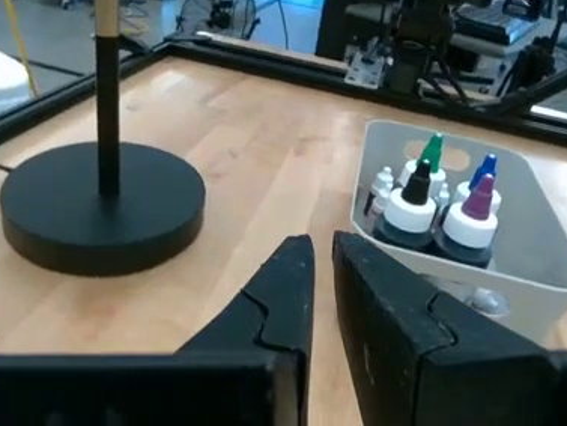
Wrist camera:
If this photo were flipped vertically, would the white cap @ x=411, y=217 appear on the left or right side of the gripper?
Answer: right
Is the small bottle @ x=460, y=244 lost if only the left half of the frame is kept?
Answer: yes
